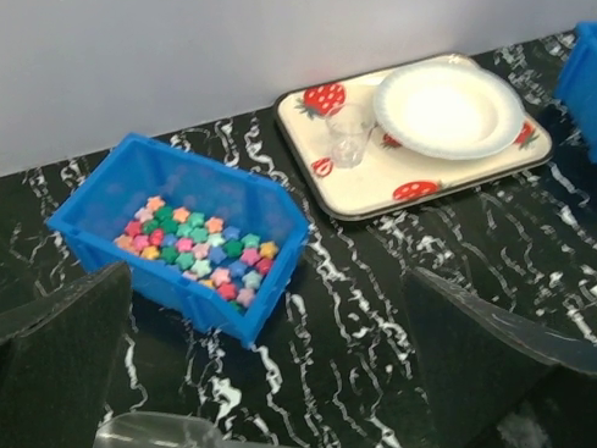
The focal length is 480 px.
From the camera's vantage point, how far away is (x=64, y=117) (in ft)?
2.099

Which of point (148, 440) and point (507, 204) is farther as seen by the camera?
point (507, 204)

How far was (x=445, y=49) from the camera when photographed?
81.4cm

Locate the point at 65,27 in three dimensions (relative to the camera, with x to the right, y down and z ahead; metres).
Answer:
(-0.279, -0.235, 0.547)

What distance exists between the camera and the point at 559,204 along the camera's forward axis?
25.35 inches

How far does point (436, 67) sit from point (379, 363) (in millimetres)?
475

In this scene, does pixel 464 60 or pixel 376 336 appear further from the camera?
pixel 464 60

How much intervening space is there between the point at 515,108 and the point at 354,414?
486 mm

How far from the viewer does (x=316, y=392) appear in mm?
498

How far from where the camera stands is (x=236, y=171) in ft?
1.748

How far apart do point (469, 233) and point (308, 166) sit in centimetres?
23.0

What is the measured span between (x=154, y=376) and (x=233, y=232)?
0.194m

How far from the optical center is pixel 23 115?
613 mm

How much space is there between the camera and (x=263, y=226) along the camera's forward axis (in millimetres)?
577

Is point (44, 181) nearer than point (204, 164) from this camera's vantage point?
No

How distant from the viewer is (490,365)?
9.7 cm

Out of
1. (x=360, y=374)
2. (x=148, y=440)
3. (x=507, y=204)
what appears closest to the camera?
(x=148, y=440)

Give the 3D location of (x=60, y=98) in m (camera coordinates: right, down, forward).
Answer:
(-0.319, -0.169, 0.615)

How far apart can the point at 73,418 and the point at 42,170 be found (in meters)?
0.667

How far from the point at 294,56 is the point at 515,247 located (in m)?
0.406

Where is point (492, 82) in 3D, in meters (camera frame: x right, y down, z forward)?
(0.292, -0.214, 0.727)

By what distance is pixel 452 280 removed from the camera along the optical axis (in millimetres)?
577

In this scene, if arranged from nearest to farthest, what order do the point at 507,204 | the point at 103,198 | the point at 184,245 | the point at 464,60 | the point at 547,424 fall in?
the point at 547,424
the point at 103,198
the point at 184,245
the point at 507,204
the point at 464,60
